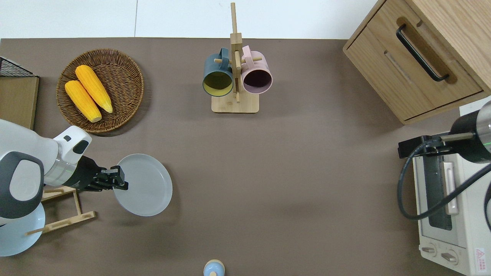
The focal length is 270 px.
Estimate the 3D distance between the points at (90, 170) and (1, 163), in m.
0.180
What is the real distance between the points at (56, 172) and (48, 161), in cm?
2.8
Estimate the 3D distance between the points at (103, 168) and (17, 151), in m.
0.194
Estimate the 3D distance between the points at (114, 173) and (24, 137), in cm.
20.0
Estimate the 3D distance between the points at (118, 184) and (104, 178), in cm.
5.2
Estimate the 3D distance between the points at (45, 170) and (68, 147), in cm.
5.9
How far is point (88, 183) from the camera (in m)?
0.599
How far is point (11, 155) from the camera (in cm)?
43.7
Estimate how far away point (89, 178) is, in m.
0.596
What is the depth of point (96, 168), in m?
0.611
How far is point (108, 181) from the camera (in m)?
0.666
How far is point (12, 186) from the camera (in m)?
0.420
